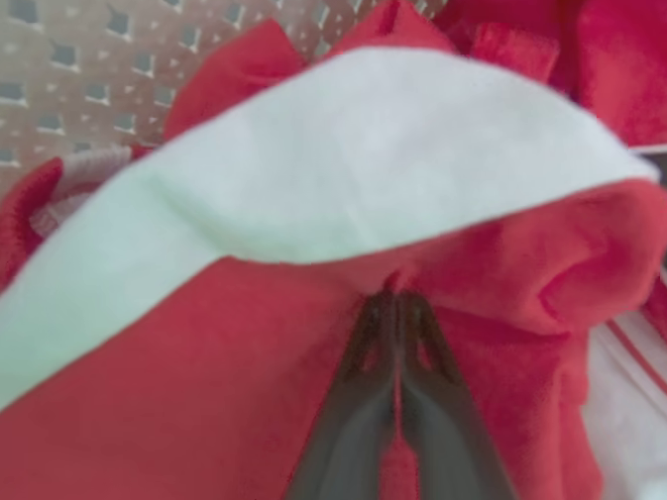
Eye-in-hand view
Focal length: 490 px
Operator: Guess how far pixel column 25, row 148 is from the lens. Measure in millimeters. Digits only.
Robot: 122
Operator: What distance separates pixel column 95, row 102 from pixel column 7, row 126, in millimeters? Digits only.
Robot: 19
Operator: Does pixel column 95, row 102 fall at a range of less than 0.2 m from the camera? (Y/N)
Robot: Y
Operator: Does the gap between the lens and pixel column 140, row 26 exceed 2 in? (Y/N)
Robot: Y
